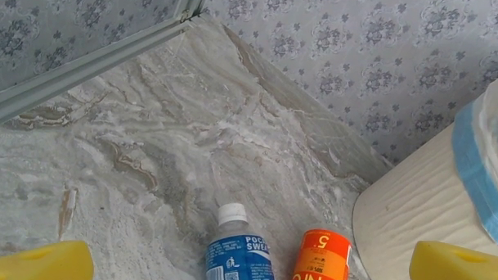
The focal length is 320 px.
<question>If the orange-label bottle @ (x=322, y=261) started tipping sideways toward the blue-labelled bottle @ (x=239, y=273), which side of the orange-label bottle @ (x=322, y=261), right or left as the camera sees it, would need a brace?</question>
<answer>left</answer>
<question>In image terms, which way, right or left, should the gripper shift to go from the blue-labelled bottle @ (x=239, y=273) over to the orange-label bottle @ (x=322, y=261)?</question>
<answer>right</answer>
